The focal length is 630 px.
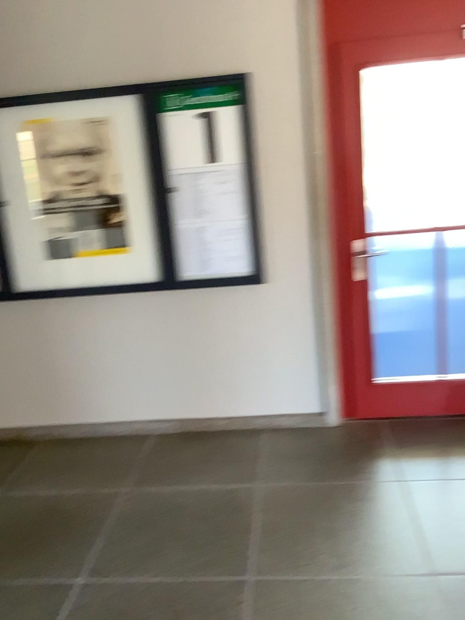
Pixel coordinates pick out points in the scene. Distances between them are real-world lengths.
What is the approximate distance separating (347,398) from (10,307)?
208 centimetres

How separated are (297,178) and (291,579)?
2.02m

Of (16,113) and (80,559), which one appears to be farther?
(16,113)

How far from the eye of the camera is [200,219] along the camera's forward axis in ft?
11.5

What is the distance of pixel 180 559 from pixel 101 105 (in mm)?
2353

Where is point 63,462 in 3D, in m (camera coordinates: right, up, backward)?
(-0.94, -0.84, -3.49)

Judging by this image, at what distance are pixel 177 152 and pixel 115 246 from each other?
647 millimetres

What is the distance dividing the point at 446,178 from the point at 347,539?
76.4 inches

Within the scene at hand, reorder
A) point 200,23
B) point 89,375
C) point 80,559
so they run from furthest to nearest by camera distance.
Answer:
point 89,375 > point 200,23 > point 80,559

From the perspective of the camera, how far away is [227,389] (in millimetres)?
3750

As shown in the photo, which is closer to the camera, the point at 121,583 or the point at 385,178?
the point at 121,583

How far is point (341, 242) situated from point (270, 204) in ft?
1.46

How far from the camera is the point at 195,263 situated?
11.8 feet

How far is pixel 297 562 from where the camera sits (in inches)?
97.6

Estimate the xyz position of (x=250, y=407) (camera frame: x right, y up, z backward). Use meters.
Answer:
(0.11, -0.58, -3.76)

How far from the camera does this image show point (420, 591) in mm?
2260

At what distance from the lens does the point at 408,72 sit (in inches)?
128

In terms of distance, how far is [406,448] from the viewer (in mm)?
3316

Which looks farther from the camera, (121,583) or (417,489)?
(417,489)

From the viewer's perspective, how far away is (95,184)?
3.53 metres

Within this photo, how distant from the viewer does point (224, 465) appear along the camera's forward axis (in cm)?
331

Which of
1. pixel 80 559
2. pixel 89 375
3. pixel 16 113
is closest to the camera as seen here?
pixel 80 559

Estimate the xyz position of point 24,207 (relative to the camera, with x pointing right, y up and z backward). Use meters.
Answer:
(-1.19, 0.59, -3.60)
